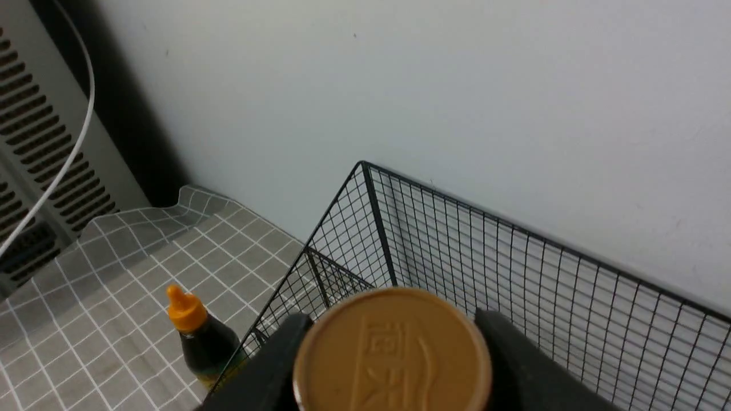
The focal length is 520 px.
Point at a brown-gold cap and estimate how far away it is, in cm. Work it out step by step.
Location: (394, 355)
Endpoints: (299, 349), (487, 349)
Size in pixels = 487 − 299 = 188 px
Actual size ≈ 3.2 cm
Distance = focal length × actual size / size in pixels = 520 × 3.2 / 188 = 8.9 cm
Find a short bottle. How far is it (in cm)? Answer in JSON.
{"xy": [209, 340], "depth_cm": 52.5}
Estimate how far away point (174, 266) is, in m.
0.834
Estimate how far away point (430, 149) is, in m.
0.430
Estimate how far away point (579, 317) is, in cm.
43.0
